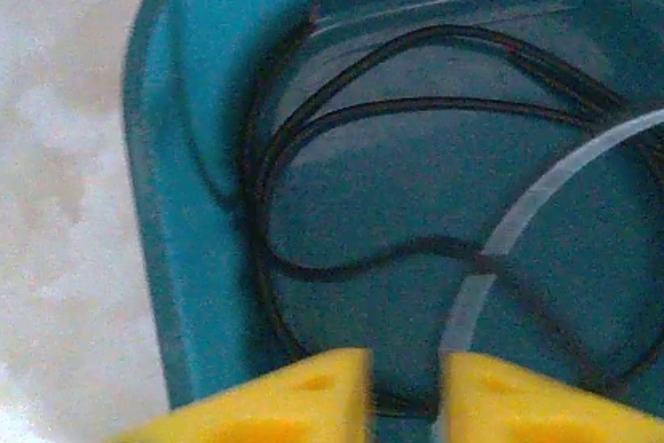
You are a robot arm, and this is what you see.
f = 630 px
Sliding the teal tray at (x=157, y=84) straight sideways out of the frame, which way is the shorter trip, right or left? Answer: left
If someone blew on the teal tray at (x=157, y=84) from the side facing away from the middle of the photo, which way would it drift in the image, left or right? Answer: right
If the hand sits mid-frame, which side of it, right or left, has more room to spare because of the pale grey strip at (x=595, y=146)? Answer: left
